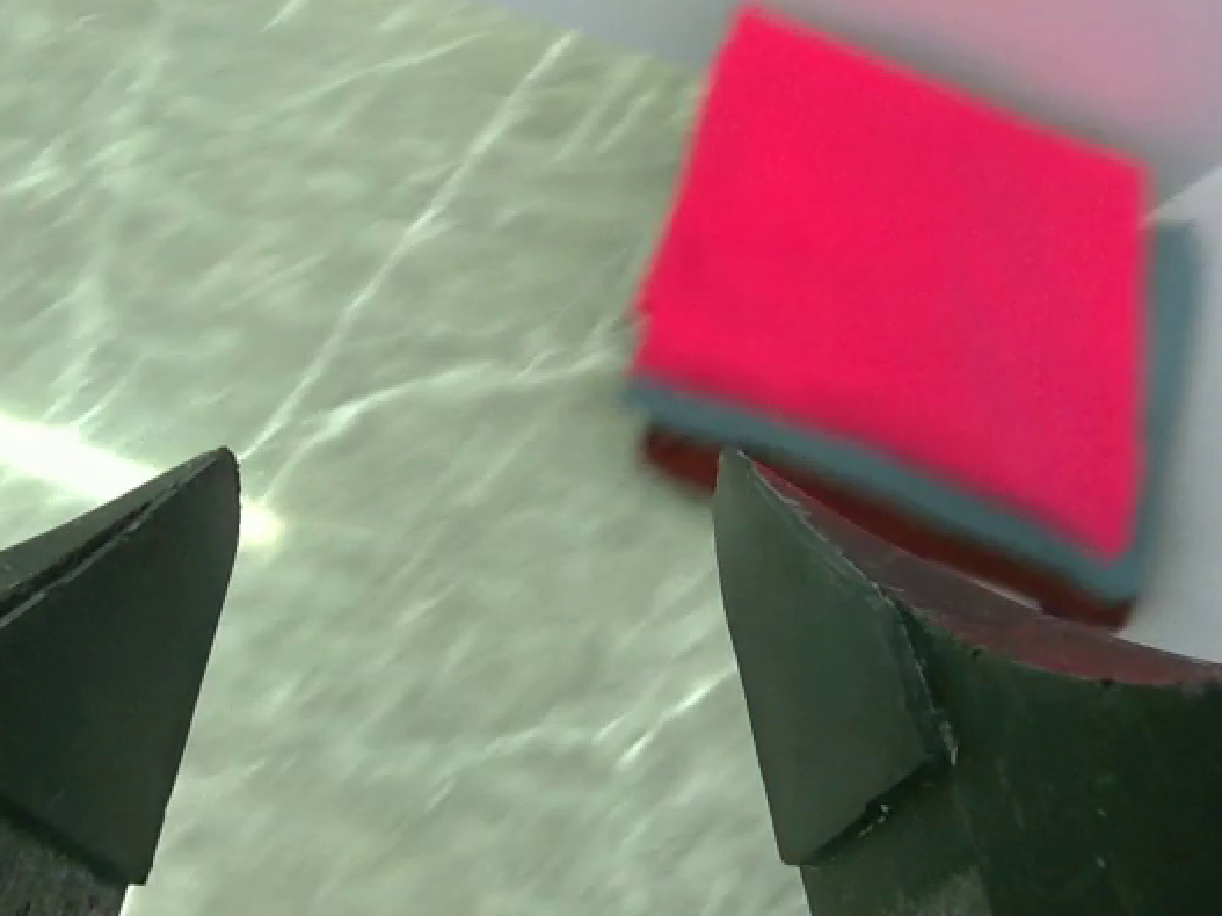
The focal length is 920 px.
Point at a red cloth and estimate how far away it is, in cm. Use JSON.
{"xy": [896, 267], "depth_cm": 44.0}
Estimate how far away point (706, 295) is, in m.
0.426
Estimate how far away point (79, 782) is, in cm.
9.5
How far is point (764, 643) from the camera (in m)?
0.120
